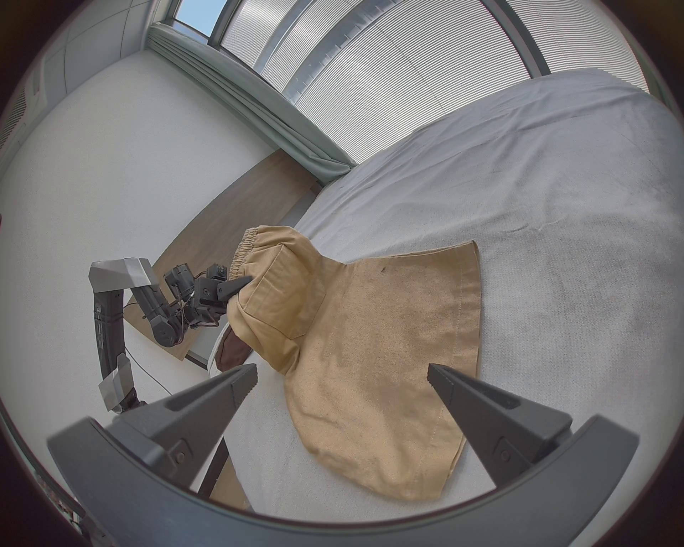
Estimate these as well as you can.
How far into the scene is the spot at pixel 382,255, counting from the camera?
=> about 304 mm
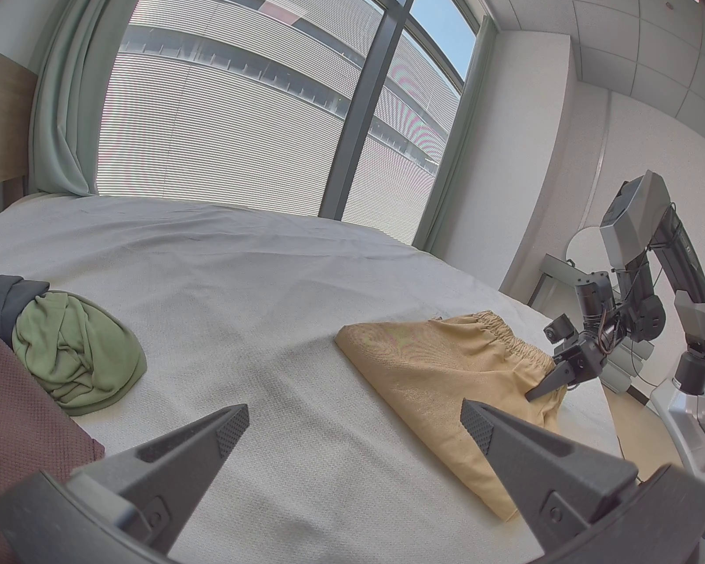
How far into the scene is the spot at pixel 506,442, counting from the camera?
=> about 56 mm
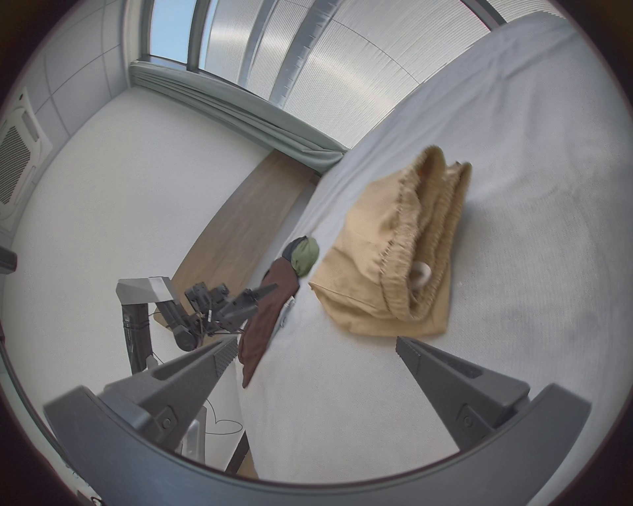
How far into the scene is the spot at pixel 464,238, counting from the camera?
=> about 134 mm
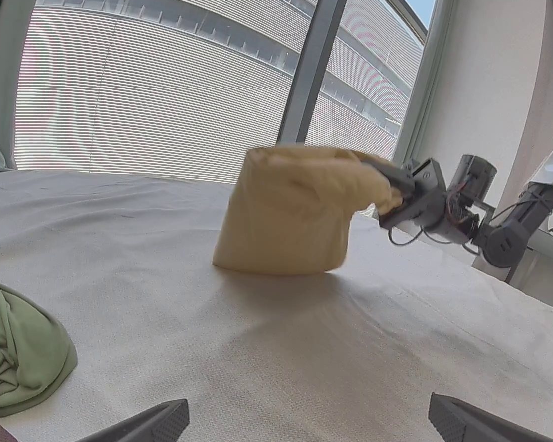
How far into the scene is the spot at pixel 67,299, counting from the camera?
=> about 218 mm
